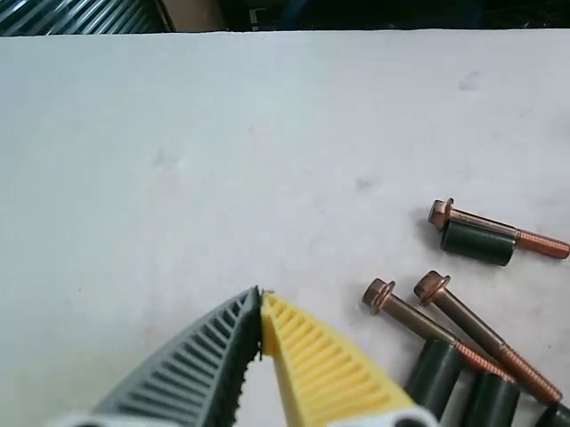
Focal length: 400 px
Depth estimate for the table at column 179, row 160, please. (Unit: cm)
29.4

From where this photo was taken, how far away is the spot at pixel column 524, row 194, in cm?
25.1

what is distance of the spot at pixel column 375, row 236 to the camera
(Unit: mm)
237

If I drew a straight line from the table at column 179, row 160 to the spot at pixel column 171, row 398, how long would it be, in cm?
23.4

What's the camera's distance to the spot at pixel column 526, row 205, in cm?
24.5

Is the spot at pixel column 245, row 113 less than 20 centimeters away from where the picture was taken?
no

